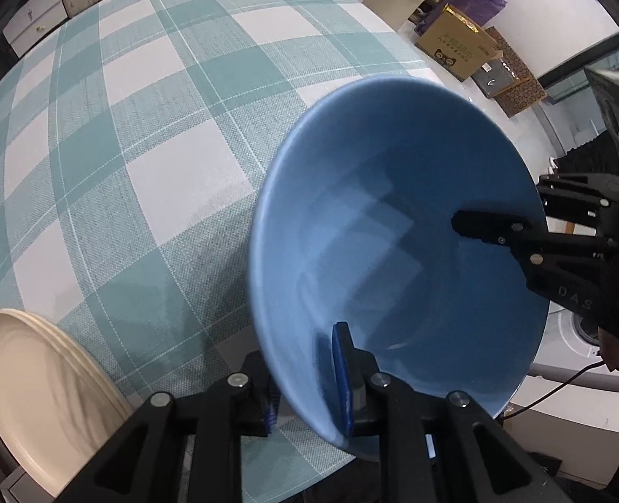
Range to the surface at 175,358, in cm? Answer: About 15.5 cm.
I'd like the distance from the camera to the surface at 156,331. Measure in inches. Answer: About 6.1 in.
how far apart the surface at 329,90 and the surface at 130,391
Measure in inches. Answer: About 12.4 in.
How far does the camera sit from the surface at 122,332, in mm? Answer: About 147 mm.
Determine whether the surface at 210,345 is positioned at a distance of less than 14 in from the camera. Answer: Yes.
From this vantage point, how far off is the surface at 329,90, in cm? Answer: About 21.7 cm.
